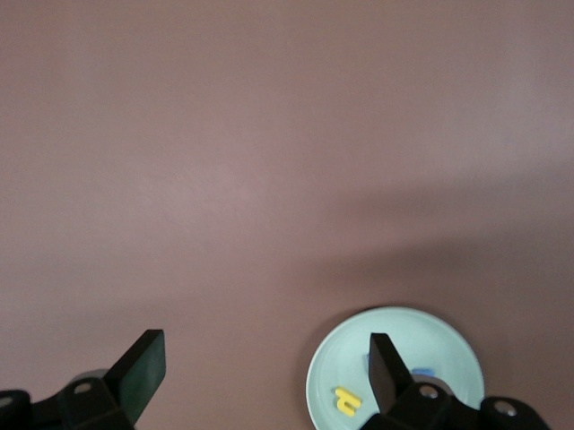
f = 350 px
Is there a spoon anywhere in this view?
No, there isn't.
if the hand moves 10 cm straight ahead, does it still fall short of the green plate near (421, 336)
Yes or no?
Yes
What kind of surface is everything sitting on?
Things are on a plain, smooth, pinkish-brown surface.
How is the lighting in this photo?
The lighting is fairly dim and soft, with blurry shadows toward the right side.
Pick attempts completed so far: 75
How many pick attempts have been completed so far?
So far, 75 pick attempts have been completed.
